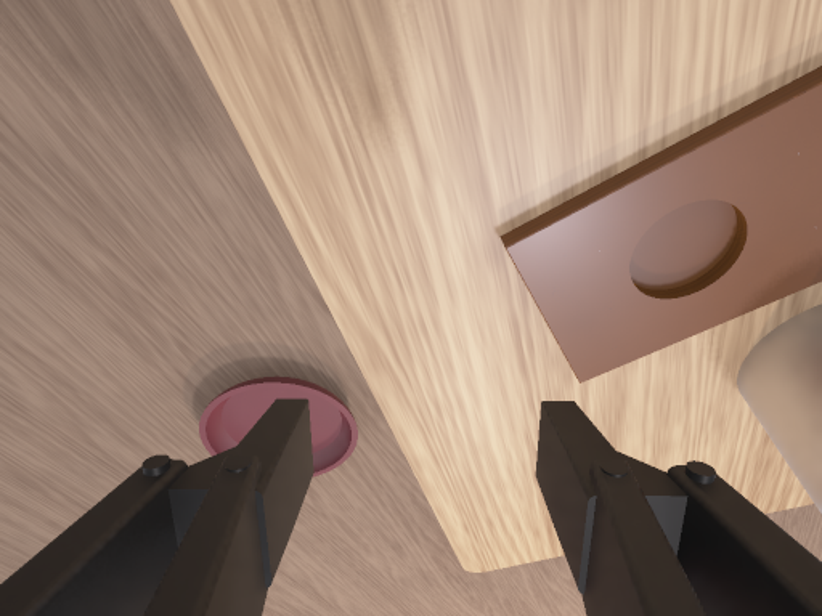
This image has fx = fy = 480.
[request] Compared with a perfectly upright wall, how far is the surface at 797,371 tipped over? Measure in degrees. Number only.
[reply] 5
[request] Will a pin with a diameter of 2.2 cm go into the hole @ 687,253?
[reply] Yes
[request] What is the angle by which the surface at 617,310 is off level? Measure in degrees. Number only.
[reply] 0
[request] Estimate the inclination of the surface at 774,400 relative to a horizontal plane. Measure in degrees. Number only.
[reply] 85
